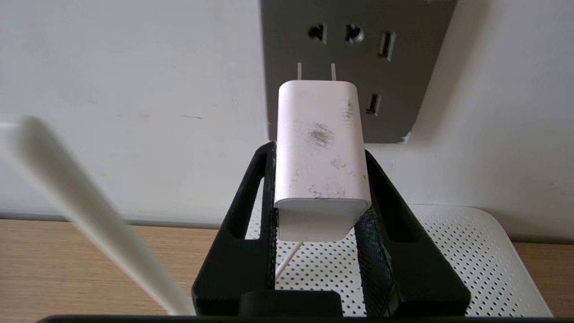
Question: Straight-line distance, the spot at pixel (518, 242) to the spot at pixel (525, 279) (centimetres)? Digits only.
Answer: 9.5

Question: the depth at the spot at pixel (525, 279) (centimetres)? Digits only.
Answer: 18.7

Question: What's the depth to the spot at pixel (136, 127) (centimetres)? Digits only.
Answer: 20.1

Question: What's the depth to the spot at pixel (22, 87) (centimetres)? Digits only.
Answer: 18.6

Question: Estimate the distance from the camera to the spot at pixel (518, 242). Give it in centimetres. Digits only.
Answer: 26.4

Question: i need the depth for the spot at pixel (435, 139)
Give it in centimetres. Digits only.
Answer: 19.7

